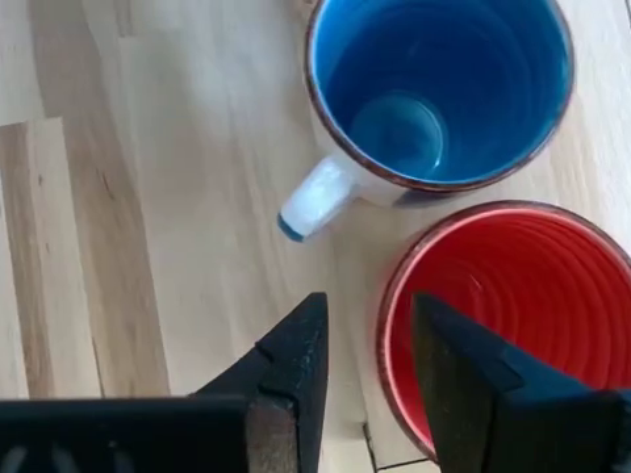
Input: Scanning the photo from top to bottom, do you reach the white handle after the red mug located at <558, 288>?
(A) no
(B) yes
Output: A
Input: Suppose the image is a map with north at the top. Is the white handle north of the blue mug located at <418, 61>?
(A) yes
(B) no
Output: B
Input: Shifting my gaze from the red mug located at <558, 288> to the white handle in this shot, do my eyes move left or right?
(A) left
(B) right
Output: A
Input: From the camera's view, to catch the red mug located at <558, 288> before it topples sideways into the white handle, put the support on its right or left side?
(A) left
(B) right
Output: A
